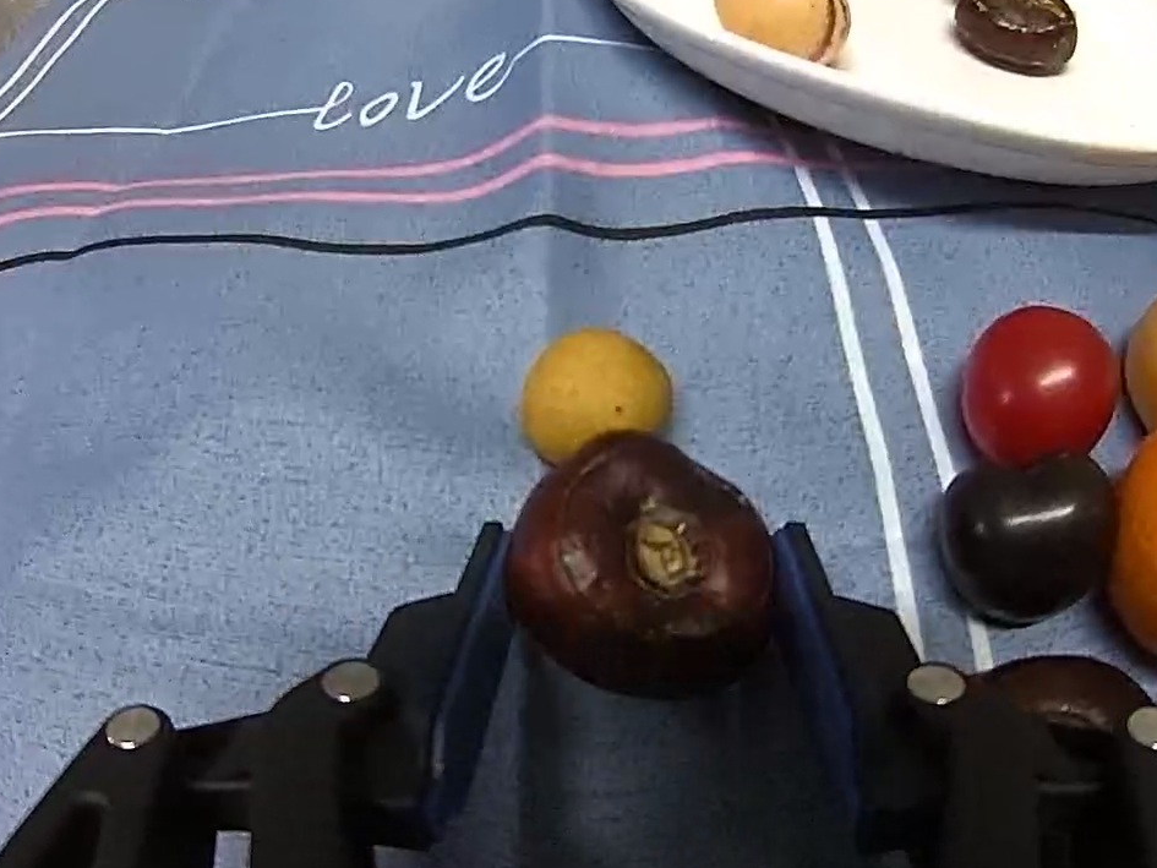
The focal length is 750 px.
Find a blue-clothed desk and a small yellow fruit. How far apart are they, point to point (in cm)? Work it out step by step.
Blue-clothed desk: pixel (212, 369), depth ≈ 14.3 cm
Small yellow fruit: pixel (596, 392), depth ≈ 12.4 cm
Offset in the image plane ≈ 8.5 cm
Depth offset = 14.3 - 12.4 = 1.9 cm
Straight-line distance = sqrt(offset in the image plane^2 + depth offset^2) = sqrt(8.5^2 + 1.9^2) = 8.7 cm
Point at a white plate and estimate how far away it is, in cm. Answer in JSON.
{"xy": [1130, 110], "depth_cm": 20.1}
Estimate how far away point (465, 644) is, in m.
0.086
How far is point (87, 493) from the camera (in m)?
0.124
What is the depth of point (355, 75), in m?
0.223
